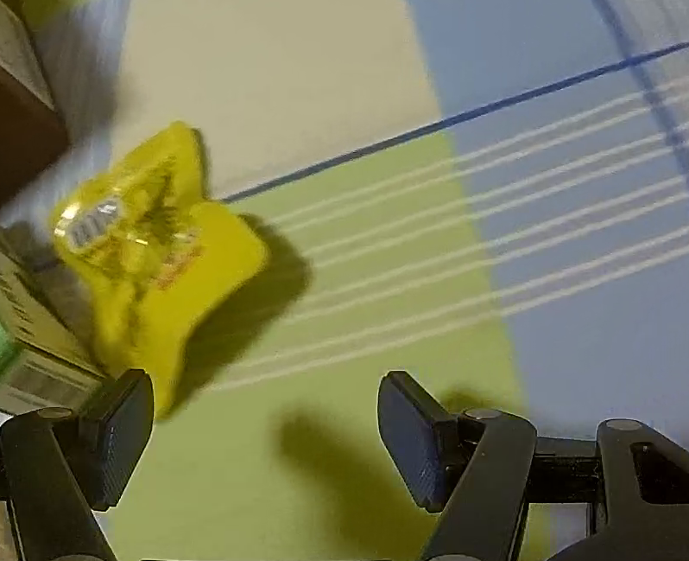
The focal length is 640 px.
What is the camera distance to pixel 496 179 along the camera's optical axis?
0.214m

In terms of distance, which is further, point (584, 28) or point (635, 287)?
point (584, 28)

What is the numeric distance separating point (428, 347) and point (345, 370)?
2.8 cm

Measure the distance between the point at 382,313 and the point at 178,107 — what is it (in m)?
0.142

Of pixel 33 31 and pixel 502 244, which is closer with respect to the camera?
pixel 502 244

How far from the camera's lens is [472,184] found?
0.217 meters

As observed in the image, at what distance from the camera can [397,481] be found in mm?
188

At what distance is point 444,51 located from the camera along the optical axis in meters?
0.240

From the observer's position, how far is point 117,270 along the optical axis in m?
0.243

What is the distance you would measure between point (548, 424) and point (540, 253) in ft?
0.177

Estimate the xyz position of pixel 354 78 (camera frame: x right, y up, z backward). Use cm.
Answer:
(0.5, 8.1, -25.1)

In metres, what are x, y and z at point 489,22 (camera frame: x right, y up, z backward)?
(0.060, 0.101, -0.239)

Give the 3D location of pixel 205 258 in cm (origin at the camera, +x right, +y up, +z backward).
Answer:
(-4.7, 0.7, -21.5)

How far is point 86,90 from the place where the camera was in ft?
1.007

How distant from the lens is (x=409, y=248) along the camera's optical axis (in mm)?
216

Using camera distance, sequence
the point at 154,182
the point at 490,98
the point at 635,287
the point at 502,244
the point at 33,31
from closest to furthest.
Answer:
the point at 635,287
the point at 502,244
the point at 490,98
the point at 154,182
the point at 33,31

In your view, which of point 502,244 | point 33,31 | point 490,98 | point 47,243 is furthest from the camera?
point 33,31

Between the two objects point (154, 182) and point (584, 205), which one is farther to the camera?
point (154, 182)

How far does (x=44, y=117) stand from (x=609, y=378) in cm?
26.3

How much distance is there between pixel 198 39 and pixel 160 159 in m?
0.074

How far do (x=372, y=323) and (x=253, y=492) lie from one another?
0.067 meters

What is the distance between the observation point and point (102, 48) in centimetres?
31.7

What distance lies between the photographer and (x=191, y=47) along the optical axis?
29.1 cm
